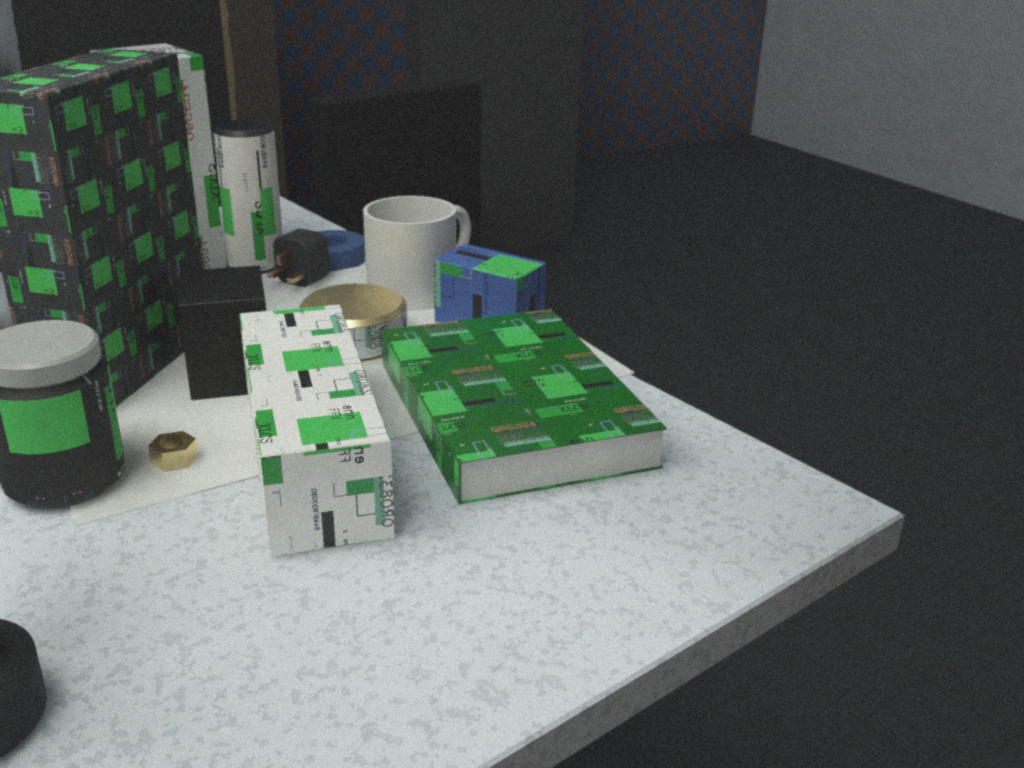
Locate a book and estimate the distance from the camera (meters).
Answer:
(517, 405), 0.679 meters

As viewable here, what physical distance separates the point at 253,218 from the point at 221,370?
249 millimetres

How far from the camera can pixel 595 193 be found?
3.770 meters

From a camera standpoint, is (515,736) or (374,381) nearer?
(515,736)

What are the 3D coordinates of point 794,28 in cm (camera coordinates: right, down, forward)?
(117.2, -147.4, 428.6)

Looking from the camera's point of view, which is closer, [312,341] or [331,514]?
[331,514]

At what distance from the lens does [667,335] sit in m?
2.655

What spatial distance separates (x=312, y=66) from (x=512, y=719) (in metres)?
3.330

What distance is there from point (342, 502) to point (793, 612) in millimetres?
262

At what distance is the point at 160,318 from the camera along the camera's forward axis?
0.769 metres

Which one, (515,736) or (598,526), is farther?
(598,526)

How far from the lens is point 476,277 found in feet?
2.725

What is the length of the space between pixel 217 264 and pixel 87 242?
292 millimetres

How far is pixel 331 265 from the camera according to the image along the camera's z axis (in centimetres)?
97.4

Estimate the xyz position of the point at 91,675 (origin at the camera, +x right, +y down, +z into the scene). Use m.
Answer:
(-0.201, 0.139, 0.494)

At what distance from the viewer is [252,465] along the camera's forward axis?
0.663m

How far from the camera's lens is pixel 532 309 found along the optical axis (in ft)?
2.774

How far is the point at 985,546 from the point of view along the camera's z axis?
1858mm

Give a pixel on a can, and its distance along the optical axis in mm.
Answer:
(248,191), 926 mm
